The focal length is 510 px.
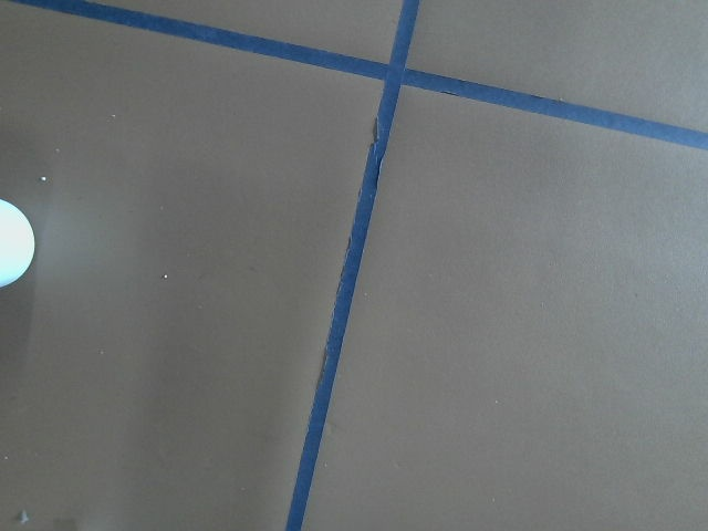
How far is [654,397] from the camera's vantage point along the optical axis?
0.33m

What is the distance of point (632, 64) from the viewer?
32.0 centimetres

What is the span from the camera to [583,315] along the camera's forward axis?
32.8cm

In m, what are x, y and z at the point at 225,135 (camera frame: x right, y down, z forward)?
(-0.083, -0.082, 0.327)

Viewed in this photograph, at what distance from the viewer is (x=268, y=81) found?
1.065 ft

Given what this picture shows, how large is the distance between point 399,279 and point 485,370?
0.264 feet

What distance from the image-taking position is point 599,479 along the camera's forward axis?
33.2 centimetres

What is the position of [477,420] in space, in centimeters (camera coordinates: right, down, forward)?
(7.9, 10.2, 33.2)

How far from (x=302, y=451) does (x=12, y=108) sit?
0.955ft

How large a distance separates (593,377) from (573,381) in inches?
0.51

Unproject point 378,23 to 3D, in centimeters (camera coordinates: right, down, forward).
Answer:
(1.5, -15.1, 32.2)

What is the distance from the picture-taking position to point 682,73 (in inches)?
12.58

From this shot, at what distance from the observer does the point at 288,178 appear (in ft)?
1.07

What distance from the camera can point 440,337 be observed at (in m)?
0.33

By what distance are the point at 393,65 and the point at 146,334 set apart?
0.23m

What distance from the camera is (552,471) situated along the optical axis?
1.091 feet

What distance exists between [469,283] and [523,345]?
0.05 metres

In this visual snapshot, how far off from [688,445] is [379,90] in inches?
11.95
